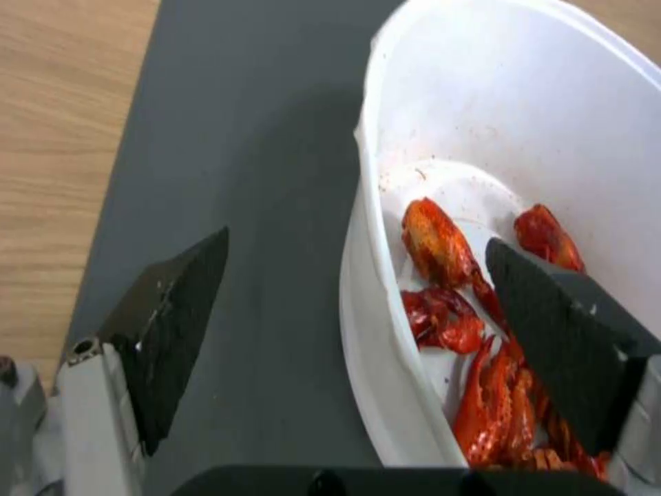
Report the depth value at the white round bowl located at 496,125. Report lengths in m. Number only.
0.223

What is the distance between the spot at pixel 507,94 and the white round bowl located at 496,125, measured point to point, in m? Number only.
0.015

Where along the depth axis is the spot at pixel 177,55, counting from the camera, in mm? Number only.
236

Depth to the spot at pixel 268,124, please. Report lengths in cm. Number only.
23.6

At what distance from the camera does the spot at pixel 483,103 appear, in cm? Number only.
21.7

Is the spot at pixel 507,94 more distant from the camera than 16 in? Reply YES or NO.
NO

